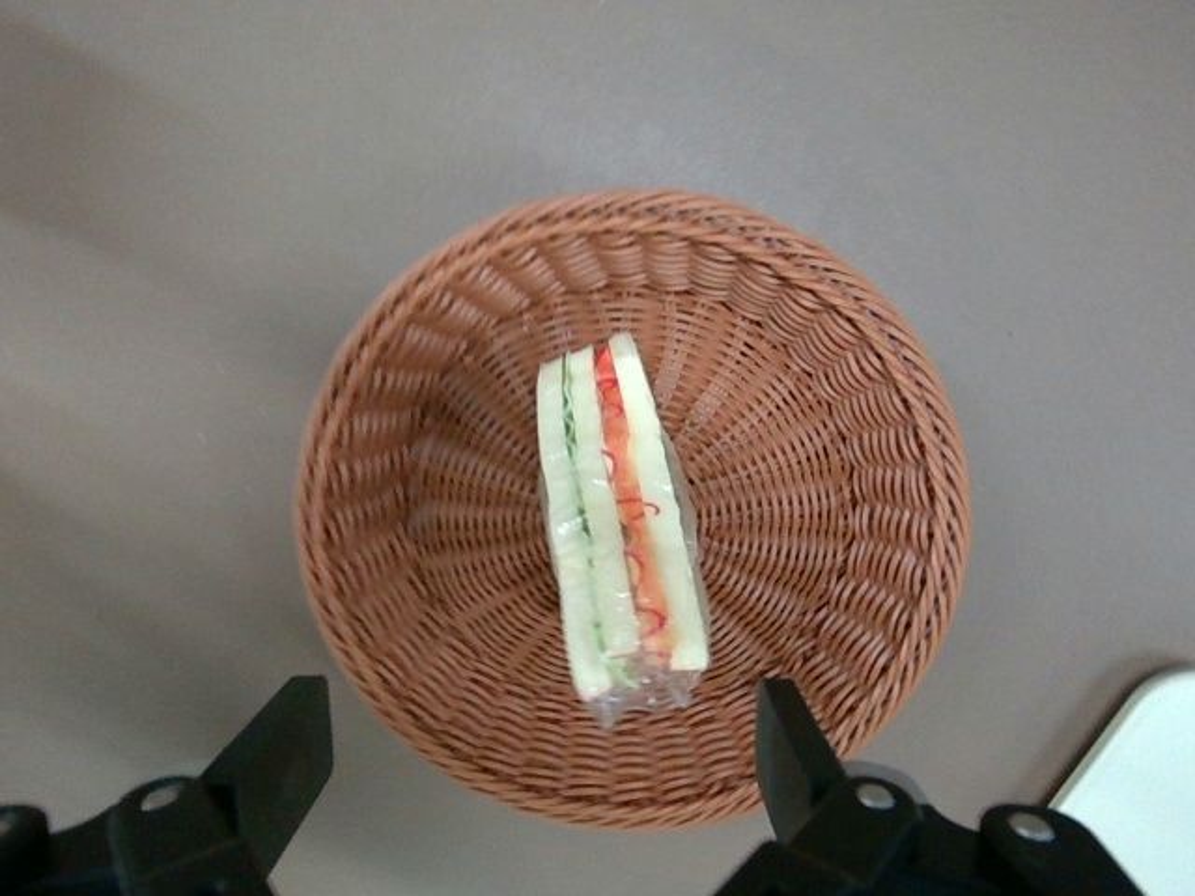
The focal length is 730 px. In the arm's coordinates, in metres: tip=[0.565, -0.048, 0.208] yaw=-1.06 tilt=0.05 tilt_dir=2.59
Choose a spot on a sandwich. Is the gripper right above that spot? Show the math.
Sandwich: at (620, 527)
Spot straight below the gripper: (581, 542)
Gap right in the image: about 0.015 m
Gap up in the image: about 0.006 m
Image right, in the arm's axes = (cos(yaw), sin(yaw)) = (cos(-1.06), sin(-1.06)) = (0.489, -0.872)
Image up, in the arm's axes = (-sin(yaw), cos(yaw)) = (0.872, 0.489)
Move = gap right * image right + gap up * image up = 0.015 * (0.489, -0.872) + 0.006 * (0.872, 0.489) = (0.013, -0.010) m
New position = tip + move = (0.565, -0.048) + (0.013, -0.010) = (0.578, -0.058) m
Distance to move = sqrt(0.013^2 + (-0.010)^2) = 0.016 m
Lined up (within 0.02 m)? 0.016 < 0.02, so yes
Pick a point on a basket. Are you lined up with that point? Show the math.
Basket: at (822, 542)
Spot straight below the gripper: (581, 542)
Gap right in the image: about 0.112 m
Gap up in the image: about -0.027 m
Image right, in the arm's axes = (cos(yaw), sin(yaw)) = (cos(-1.06), sin(-1.06)) = (0.489, -0.872)
Image up, in the arm's axes = (-sin(yaw), cos(yaw)) = (0.872, 0.489)
Move = gap right * image right + gap up * image up = 0.112 * (0.489, -0.872) + (-0.027) * (0.872, 0.489) = (0.031, -0.111) m
New position = tip + move = (0.565, -0.048) + (0.031, -0.111) = (0.596, -0.159) m
Distance to move = sqrt(0.031^2 + (-0.111)^2) = 0.115 m
Lined up (within 0.02 m)? 0.115 >= 0.02, so no
